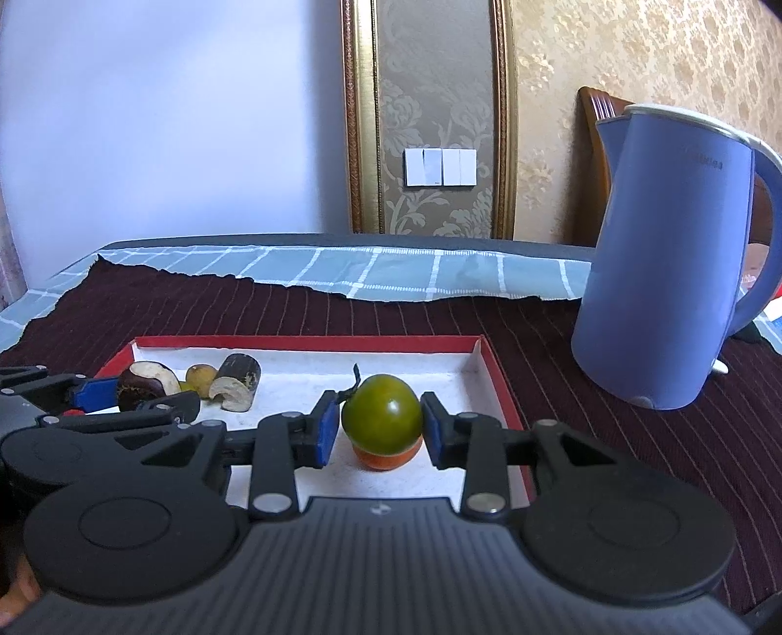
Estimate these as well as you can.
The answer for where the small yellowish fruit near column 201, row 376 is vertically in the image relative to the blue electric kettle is down.
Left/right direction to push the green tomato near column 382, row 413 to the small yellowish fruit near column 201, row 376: left.
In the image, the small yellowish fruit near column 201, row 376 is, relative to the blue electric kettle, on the left.
